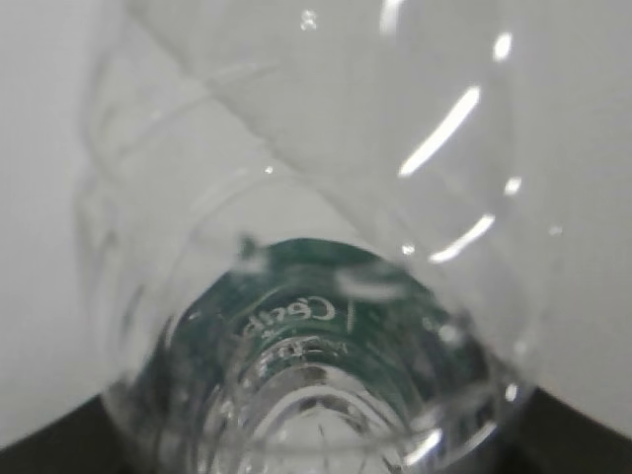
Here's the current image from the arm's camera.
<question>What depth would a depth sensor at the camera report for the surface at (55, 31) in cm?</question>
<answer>approximately 36.2 centimeters</answer>
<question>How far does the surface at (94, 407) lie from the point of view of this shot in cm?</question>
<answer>approximately 7.5 centimeters</answer>
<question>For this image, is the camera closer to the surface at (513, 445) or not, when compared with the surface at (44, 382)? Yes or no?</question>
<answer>yes</answer>
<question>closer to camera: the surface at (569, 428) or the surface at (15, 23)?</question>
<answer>the surface at (569, 428)</answer>
